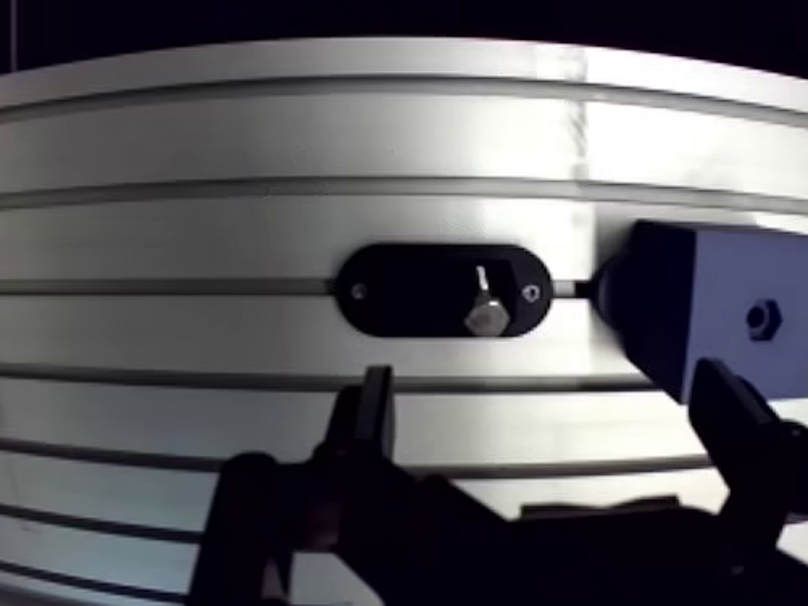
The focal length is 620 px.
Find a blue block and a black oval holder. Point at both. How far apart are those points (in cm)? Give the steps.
Blue block: at (731, 307), depth: about 23.9 cm
Black oval holder: at (442, 290), depth: about 29.0 cm
Difference in the image plane: about 12.1 cm
Depth difference = 29.0 - 23.9 = 5.1 cm
Distance = sqrt(difference in the image plane^2 + depth difference^2) = sqrt(12.1^2 + 5.1^2) = 13.1 cm
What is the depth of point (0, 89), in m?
0.274
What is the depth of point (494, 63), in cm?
28.3
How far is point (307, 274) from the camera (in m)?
0.300
